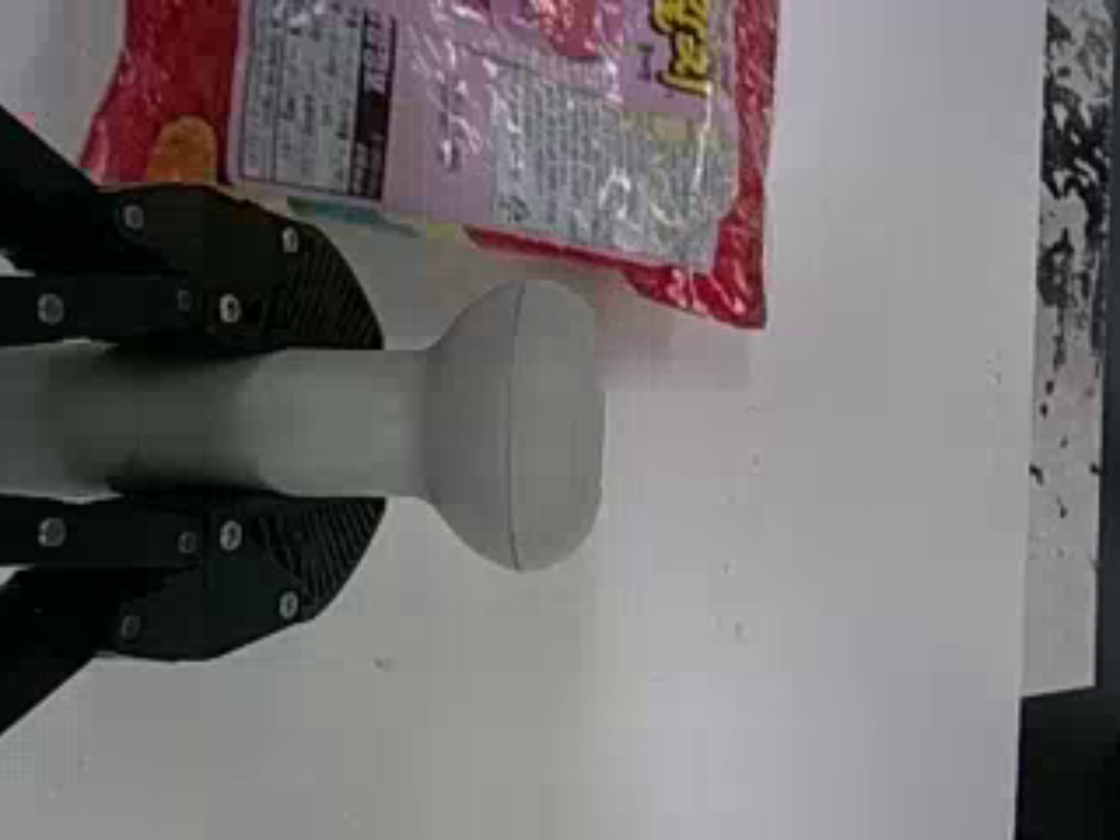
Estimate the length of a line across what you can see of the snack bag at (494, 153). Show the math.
Physical span ≈ 23.5 cm
Opposite edges: (89, 138), (764, 164)
Apparent span = √((764 - 89)² + (164 - 138)²) = 676 px
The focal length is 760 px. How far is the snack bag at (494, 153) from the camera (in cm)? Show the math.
Depth = focal length × physical span / apparent span = 760 × 23.5 / 676 = 26.4 cm
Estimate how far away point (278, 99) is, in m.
0.22
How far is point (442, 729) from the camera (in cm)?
29.0
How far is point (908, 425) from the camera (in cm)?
41.3
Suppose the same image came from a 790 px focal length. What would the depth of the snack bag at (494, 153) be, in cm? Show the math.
Depth = focal length × physical span / apparent span = 790 × 23.5 / 676 = 27.5 cm
